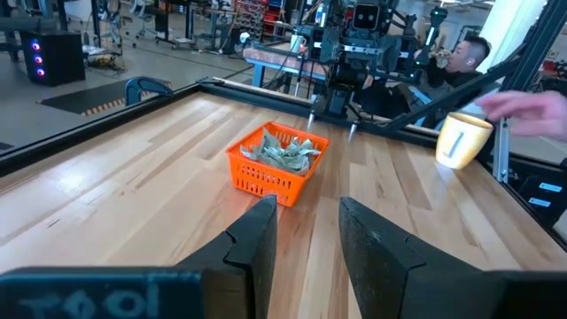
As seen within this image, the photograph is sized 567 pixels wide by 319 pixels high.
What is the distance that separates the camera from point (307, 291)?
0.890 feet

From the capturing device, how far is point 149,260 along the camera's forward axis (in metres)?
0.269

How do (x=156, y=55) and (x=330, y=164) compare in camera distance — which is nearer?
(x=330, y=164)

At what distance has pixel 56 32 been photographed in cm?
268.2

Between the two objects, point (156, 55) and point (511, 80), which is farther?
point (156, 55)

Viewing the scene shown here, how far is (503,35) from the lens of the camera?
2376 millimetres

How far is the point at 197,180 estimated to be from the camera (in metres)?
0.401

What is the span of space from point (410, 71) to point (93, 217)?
0.537 metres

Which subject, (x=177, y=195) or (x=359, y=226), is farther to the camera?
(x=177, y=195)

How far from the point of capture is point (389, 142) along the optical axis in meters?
0.690

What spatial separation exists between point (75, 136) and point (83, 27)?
4.279 m

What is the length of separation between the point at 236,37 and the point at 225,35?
0.545 ft

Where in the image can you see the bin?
(271, 163)

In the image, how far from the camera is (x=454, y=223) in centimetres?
42.0

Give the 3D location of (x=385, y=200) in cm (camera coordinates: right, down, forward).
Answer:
(15.5, 6.0, 44.5)

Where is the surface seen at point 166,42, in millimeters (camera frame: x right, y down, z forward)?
(-1907, -1927, 4578)

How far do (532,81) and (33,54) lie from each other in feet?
11.444

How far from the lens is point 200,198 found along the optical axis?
1.208 feet
